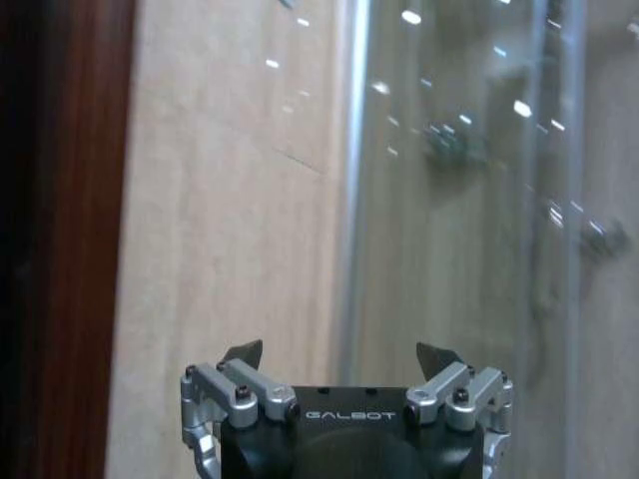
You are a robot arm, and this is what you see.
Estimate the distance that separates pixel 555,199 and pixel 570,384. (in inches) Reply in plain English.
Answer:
10.2in
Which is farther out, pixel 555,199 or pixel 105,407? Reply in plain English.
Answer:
Pixel 555,199.
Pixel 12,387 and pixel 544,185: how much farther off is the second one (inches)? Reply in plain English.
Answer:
Pixel 544,185 sits 11.1in further back.
